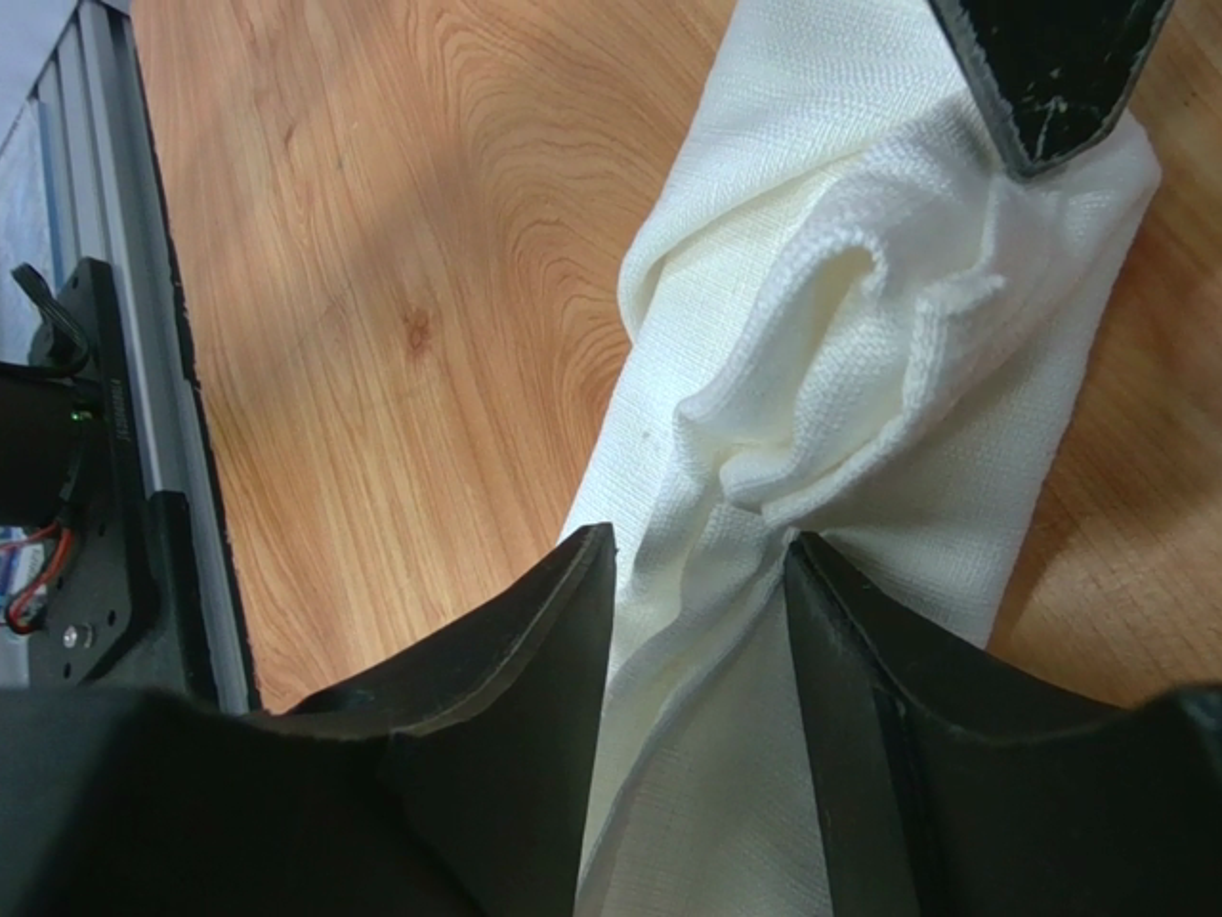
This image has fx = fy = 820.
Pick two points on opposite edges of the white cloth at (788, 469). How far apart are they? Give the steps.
Actual span ≈ 8.4 cm
Edge pixels: (612, 404), (1015, 554)
Span in the image = √((1015 - 612)² + (554 - 404)²) = 430 px
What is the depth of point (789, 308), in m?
0.121
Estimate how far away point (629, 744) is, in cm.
15.1
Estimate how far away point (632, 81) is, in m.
0.208
